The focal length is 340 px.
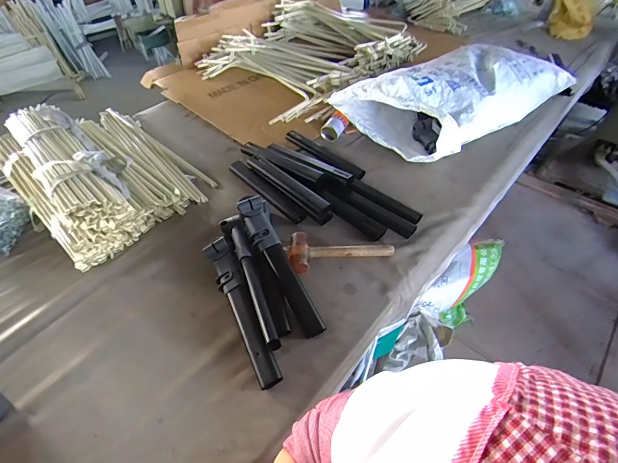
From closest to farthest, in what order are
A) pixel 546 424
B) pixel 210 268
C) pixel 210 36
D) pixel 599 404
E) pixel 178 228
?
pixel 546 424
pixel 599 404
pixel 210 268
pixel 178 228
pixel 210 36

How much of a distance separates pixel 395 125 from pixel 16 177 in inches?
49.27

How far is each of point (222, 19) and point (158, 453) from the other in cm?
183.1

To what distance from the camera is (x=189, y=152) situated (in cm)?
118.6

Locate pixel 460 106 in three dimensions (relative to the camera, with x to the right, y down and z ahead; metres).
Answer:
(0.491, -0.406, 1.098)

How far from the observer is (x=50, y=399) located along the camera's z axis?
67.4 centimetres

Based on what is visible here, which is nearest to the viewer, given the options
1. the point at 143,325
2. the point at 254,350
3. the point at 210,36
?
the point at 254,350

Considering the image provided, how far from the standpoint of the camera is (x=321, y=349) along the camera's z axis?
72.5 cm

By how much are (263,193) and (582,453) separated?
92.4cm

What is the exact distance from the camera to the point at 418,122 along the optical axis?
121.3cm

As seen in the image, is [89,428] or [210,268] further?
[210,268]

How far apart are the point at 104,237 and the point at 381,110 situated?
1.026 m

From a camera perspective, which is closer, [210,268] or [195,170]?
[210,268]

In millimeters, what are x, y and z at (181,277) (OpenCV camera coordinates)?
(-323, 117, 853)

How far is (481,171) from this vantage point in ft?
3.550

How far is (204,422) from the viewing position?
0.640 m

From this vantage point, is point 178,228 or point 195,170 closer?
point 178,228

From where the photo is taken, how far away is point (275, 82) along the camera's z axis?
4.733 feet

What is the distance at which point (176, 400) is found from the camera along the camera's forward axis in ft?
2.185

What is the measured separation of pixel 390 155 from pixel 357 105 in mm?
275

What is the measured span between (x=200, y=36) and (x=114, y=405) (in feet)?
5.394

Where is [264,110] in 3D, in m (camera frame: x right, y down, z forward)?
(-0.175, -0.475, 1.320)

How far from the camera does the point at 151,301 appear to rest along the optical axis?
815 mm
